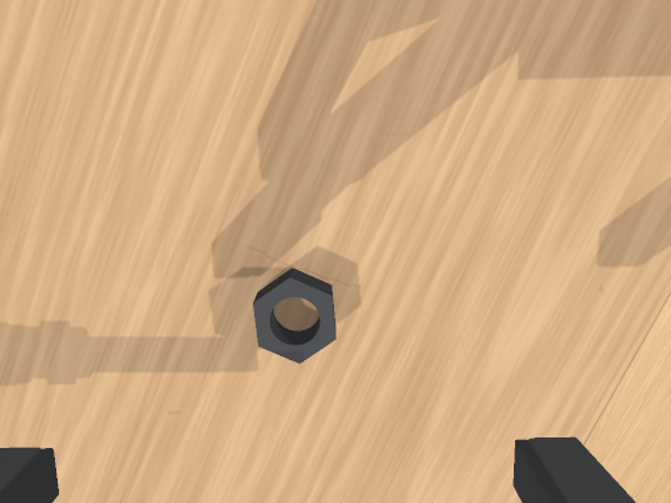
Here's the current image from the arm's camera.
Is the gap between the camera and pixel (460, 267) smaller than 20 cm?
Yes
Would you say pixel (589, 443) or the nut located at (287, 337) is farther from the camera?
pixel (589, 443)
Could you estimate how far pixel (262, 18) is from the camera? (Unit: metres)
0.133
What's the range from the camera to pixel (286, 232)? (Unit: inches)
5.7
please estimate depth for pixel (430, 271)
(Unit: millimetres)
147
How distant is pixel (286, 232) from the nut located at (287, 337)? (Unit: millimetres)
26
